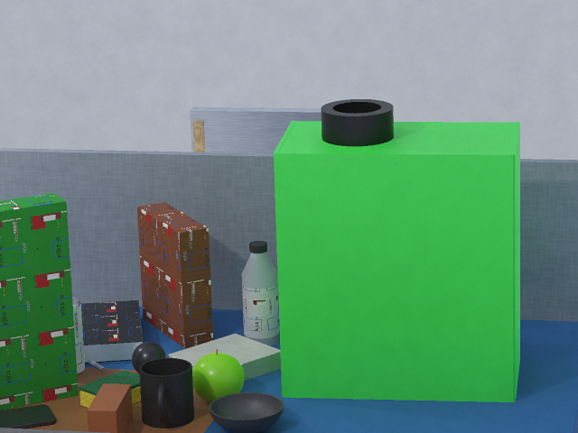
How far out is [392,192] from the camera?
11.000 feet

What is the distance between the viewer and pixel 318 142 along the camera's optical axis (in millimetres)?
3420

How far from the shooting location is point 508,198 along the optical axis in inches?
131.10

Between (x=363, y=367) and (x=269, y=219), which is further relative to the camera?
(x=269, y=219)

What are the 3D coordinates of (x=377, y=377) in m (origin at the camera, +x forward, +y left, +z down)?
(3.443, -0.139, 0.252)

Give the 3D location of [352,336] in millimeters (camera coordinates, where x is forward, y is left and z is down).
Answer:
(3429, -99, 188)

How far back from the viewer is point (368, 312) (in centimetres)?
341.4

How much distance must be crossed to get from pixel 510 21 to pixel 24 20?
151.1 cm

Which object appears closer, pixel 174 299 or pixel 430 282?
pixel 430 282

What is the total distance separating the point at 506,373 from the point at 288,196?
43.6 cm

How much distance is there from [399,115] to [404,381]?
3.345 metres

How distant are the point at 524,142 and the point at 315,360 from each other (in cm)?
333.8

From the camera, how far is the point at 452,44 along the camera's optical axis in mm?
6639

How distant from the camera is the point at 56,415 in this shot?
3.430 metres

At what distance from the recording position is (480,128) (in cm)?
347.0

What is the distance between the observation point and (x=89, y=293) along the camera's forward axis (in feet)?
13.111

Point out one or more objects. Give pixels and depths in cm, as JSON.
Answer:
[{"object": "mug", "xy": [166, 392], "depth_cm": 334.7}, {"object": "block", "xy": [111, 409], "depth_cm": 328.9}]

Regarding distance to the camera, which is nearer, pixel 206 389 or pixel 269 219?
pixel 206 389
